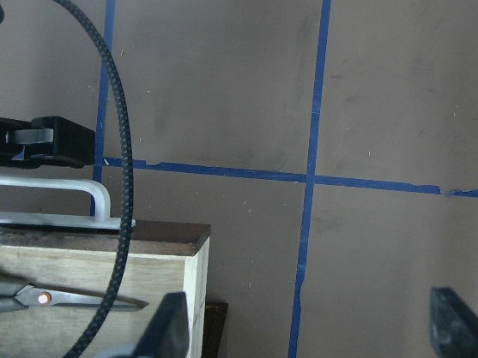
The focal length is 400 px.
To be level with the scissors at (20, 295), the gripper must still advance seven inches.
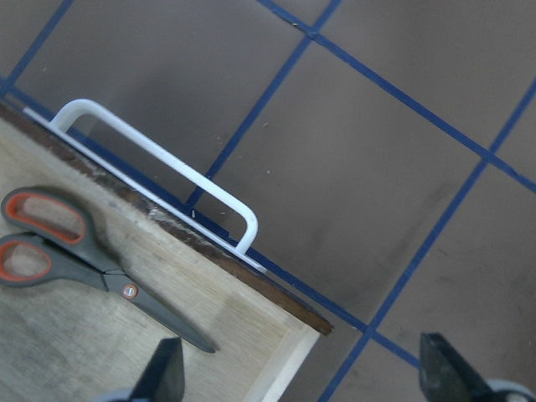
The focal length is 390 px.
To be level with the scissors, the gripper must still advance five inches.
